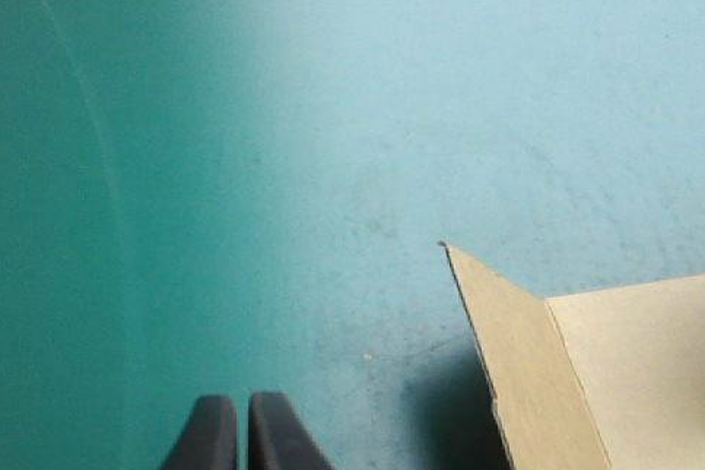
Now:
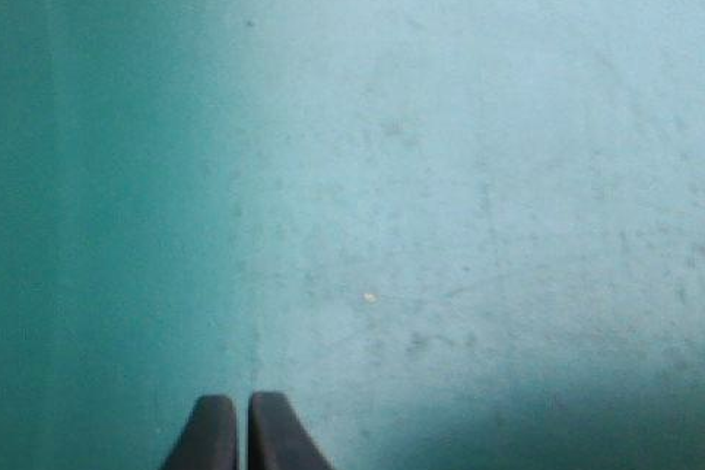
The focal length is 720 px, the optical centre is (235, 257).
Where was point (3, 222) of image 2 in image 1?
[83, 326]
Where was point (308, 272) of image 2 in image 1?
[317, 341]
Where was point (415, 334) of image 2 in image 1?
[406, 382]
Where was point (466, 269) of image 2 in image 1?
[442, 327]
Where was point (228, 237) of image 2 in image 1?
[252, 320]
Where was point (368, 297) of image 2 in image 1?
[366, 356]
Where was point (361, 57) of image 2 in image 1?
[345, 174]
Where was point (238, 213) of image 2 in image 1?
[259, 302]
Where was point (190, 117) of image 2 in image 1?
[217, 233]
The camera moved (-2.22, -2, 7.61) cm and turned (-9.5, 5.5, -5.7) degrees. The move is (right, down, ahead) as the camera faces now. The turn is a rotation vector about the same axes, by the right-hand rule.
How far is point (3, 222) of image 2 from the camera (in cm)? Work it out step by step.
In image 1: (83, 326)
Lens distortion: small
Corrected for the turn = (83, 326) rotated by (9.5, -5.5, 5.7) degrees = (9, 187)
Parallax in y = 187 - 222 = -35 px
Pixels from centre = 187 - 257 = -70 px
Depth = (focal length × move down - pixels from centre × move ahead) / parallax = (720 × (-2) - (-70) × 7.61) / (-35) = (-1440 - (-532.7)) / (-35) = -907.3 / (-35) = 25.9 cm
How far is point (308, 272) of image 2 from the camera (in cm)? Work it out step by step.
In image 1: (317, 341)
Lens distortion: small
Corrected for the turn = (317, 341) rotated by (9.5, -5.5, 5.7) degrees = (244, 225)
Parallax in x = 244 - 308 = -64 px
Pixels from centre = 244 - 235 = 9 px
Depth = (focal length × move right - pixels from centre × move ahead) / parallax = (720 × (-2.22) - 9 × 7.61) / (-64) = (-1598.4 - 68.49) / (-64) = -1666.89 / (-64) = 26.0 cm
